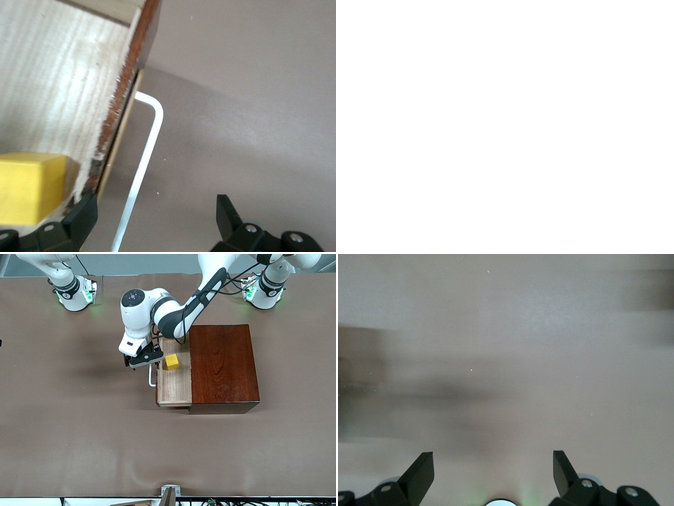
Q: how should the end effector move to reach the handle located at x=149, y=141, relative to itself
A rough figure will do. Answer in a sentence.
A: Shift 2 centimeters to the left, 3 centimeters up and 17 centimeters forward.
